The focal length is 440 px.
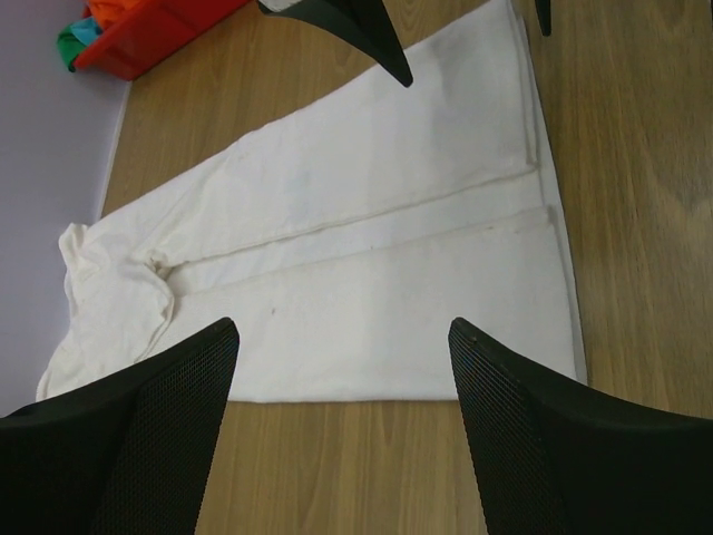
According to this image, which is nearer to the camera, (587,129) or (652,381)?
(652,381)

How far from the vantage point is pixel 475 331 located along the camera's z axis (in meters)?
0.13

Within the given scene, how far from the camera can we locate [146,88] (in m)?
0.64

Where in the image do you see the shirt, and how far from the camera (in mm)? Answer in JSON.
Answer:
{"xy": [368, 245], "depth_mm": 324}

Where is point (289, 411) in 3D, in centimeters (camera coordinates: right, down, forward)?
(-5.4, 10.7, 33.6)

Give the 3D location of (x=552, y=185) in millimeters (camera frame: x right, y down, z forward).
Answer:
(113, -51, 254)

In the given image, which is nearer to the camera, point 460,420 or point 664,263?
point 664,263

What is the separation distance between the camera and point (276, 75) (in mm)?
451

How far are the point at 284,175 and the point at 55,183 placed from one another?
436mm

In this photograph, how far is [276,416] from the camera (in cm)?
34.2

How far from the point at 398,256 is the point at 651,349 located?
15.8 centimetres

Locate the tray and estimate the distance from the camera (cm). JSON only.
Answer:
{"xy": [145, 33], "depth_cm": 56.2}

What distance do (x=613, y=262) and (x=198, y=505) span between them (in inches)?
8.66

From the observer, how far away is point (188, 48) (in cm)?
58.6

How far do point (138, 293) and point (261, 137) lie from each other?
0.23 meters

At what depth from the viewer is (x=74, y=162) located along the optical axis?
64.1 cm

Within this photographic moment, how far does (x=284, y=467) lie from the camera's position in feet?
1.07

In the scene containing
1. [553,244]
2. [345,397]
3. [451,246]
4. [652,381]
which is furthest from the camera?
[345,397]

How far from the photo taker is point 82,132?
0.65 m
